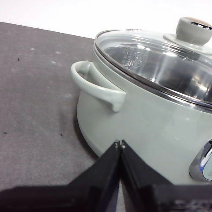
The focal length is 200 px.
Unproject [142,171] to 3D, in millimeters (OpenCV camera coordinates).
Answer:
(16, 29, 88)

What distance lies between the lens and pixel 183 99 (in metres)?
0.181

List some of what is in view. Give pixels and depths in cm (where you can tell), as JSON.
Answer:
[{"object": "lid", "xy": [174, 66]}, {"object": "steamer", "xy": [152, 123], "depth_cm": 19.7}]

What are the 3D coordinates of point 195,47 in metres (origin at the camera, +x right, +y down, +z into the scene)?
(0.114, -0.074, 0.248)

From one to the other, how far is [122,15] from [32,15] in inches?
12.51

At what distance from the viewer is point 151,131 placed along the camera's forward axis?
20.0 centimetres

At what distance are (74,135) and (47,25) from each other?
54.8 centimetres

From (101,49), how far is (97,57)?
0.011 m

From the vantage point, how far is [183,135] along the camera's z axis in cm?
19.4

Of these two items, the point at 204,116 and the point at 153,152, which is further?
the point at 153,152

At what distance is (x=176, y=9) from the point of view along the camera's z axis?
0.800m

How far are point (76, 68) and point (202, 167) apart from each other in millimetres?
171

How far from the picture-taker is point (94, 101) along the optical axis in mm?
233

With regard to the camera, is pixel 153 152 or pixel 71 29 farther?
pixel 71 29

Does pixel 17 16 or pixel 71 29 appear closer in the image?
pixel 17 16

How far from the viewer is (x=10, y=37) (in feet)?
1.882

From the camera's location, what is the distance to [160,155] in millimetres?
208

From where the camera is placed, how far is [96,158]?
11.12 inches
